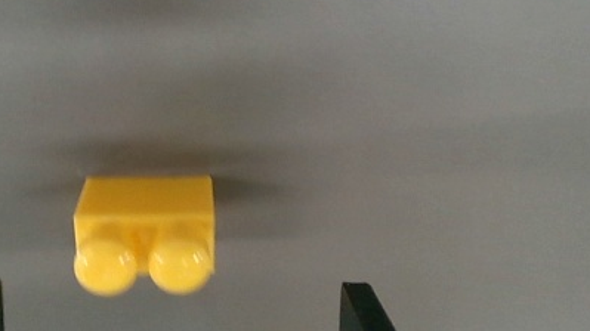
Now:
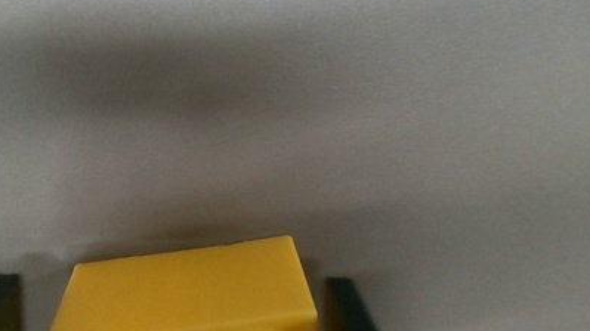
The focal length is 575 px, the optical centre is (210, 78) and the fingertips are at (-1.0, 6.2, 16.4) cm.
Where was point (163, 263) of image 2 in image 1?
[136, 183]
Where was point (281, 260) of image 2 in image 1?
[202, 187]
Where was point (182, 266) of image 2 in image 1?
[147, 186]
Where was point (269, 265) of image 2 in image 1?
[195, 189]
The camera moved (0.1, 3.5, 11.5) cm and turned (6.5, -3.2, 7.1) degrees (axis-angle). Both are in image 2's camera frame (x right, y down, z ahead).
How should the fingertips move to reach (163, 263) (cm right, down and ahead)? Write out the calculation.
Same point in image 1: (136, 183)
Lens distortion: small
Corrected for the turn = (136, 183) rotated by (-6.5, 3.2, -7.1) degrees = (185, 258)
Shift in x = 185 - 163 = 22 px
Pixels from centre = 185 - 210 = -25 px
Depth = (focal length * move right - pixels from centre * move ahead) / shift = (575 * 0.1 - (-25) * 11.5) / 22 = (57.5 - (-287.5)) / 22 = 345 / 22 = 15.7 cm
Right of the camera = (x - centre x) * depth / focal length = (163 - 210) * 15.7 / 575 = -1.3 cm
Down from the camera = (y - centre y) * depth / focal length = (263 - 78) * 15.7 / 575 = 5.1 cm
From the fingertips = (right, down, depth) - fingertips = (-1.3, 5.1, 15.7) - (-1.0, 6.2, 16.4) = (-0.3, -1.1, -0.7) cm
Between the fingers? maybe
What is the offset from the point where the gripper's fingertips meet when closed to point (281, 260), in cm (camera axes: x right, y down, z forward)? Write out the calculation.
Same point in image 1: (202, 187)
Lens distortion: small
Corrected for the turn = (202, 187) rotated by (-6.5, 3.2, -7.1) degrees = (252, 255)
Shift in x = 252 - 281 = -29 px
Pixels from centre = 252 - 210 = 42 px
Depth = (focal length * move right - pixels from centre * move ahead) / shift = (575 * 0.1 - 42 * 11.5) / (-29) = (57.5 - 483) / (-29) = -425.5 / (-29) = 14.7 cm
Right of the camera = (x - centre x) * depth / focal length = (281 - 210) * 14.7 / 575 = 1.8 cm
Down from the camera = (y - centre y) * depth / focal length = (260 - 78) * 14.7 / 575 = 4.7 cm
From the fingertips = (right, down, depth) - fingertips = (1.8, 4.7, 14.7) - (-1.0, 6.2, 16.4) = (2.8, -1.5, -1.7) cm
Between the fingers? maybe
